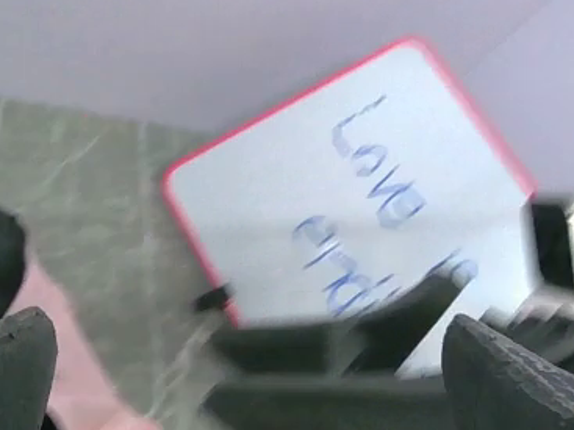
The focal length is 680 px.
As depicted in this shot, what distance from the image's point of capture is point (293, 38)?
0.700 m

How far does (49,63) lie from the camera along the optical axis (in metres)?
0.610

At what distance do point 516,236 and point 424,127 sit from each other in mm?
135

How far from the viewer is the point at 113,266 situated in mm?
589

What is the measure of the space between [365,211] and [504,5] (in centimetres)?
32.8

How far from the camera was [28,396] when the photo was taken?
0.132 m

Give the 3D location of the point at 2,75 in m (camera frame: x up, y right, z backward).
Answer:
(0.124, -0.254, -0.601)

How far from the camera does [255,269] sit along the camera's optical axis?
24.56 inches

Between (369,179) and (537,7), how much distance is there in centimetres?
34.2

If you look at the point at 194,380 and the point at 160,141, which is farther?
the point at 160,141

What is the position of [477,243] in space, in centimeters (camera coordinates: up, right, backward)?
(-2.6, 17.3, -61.6)

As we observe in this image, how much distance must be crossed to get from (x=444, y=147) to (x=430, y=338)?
36.7 centimetres

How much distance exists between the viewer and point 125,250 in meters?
0.608

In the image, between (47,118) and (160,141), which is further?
(160,141)

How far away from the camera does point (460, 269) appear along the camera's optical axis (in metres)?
0.609

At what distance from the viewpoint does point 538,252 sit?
28.7cm

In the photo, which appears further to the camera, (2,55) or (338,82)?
(338,82)

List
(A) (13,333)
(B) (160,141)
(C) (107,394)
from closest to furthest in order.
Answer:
(A) (13,333), (C) (107,394), (B) (160,141)

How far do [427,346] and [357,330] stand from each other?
37mm

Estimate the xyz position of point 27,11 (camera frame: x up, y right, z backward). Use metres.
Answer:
(0.165, -0.212, -0.552)

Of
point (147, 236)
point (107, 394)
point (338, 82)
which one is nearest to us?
point (107, 394)

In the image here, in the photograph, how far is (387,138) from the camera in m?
0.655

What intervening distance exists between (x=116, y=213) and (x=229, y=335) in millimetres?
364
